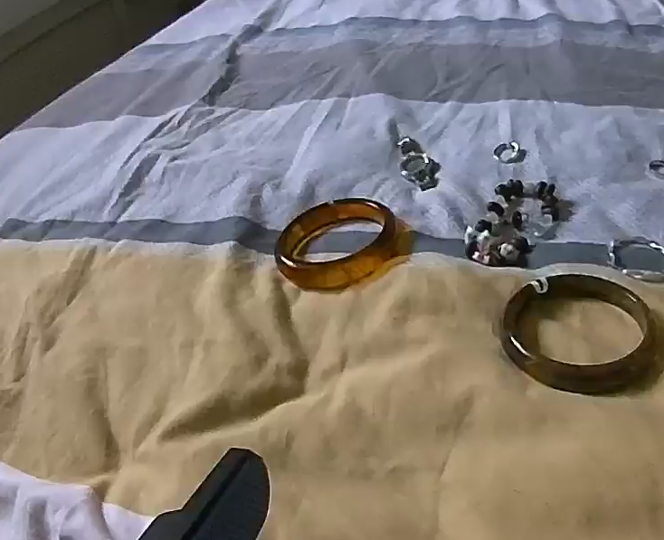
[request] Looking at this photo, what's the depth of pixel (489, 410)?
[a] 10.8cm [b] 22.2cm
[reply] [b] 22.2cm
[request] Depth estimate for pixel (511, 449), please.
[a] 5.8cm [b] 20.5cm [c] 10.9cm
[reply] [b] 20.5cm
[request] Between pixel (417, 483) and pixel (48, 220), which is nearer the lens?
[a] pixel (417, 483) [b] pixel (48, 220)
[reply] [a] pixel (417, 483)
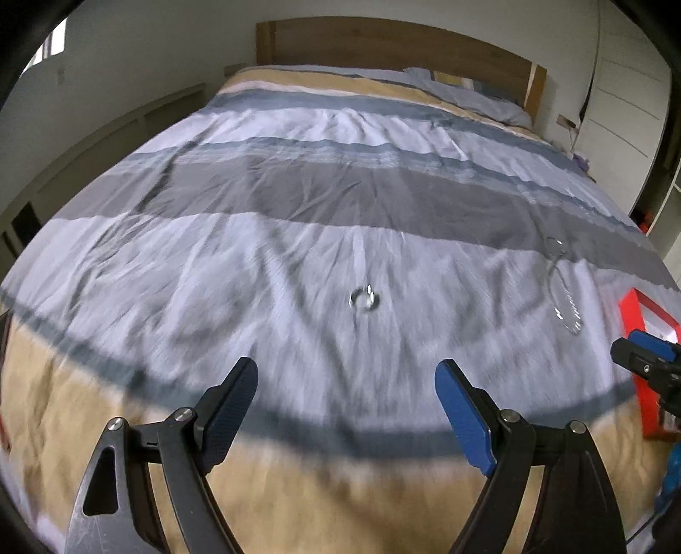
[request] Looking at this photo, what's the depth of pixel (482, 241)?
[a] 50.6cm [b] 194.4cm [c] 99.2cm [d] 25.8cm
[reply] [d] 25.8cm
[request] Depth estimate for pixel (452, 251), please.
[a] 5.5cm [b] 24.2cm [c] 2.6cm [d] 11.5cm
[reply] [b] 24.2cm
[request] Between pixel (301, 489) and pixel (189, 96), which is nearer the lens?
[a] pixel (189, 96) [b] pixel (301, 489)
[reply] [b] pixel (301, 489)
